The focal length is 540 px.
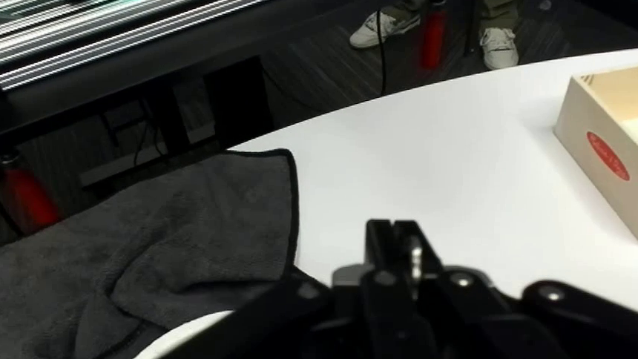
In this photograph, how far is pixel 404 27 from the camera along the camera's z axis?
205.3cm

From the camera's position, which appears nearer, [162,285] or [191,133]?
[162,285]

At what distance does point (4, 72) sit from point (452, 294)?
1.483 ft

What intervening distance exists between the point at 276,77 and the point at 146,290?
163.2cm

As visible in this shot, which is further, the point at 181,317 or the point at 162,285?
the point at 162,285

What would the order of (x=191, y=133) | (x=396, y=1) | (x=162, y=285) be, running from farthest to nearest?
(x=191, y=133) → (x=396, y=1) → (x=162, y=285)

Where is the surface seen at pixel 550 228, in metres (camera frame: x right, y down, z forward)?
(0.172, 0.037, 0.418)

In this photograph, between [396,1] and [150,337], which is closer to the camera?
[150,337]

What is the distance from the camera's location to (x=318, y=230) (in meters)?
0.431

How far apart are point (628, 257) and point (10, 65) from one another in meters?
0.502

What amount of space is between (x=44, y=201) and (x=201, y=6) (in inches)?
9.83

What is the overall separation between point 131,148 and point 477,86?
1.409 m

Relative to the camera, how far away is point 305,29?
50.2 centimetres

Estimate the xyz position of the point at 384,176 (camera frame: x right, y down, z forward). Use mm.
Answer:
(55, -2, 467)

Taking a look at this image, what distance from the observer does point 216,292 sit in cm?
38.1

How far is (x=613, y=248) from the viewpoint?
401mm

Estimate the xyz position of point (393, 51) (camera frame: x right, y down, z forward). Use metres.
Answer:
(0.263, -0.457, 1.976)

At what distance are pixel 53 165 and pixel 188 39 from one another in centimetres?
144.3

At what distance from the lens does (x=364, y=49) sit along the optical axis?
2.023 metres

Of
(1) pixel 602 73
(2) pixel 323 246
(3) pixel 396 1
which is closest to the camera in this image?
(2) pixel 323 246

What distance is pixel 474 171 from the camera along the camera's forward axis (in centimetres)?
46.4

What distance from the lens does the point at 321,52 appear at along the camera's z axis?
2.038 meters

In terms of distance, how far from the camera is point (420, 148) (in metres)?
0.490
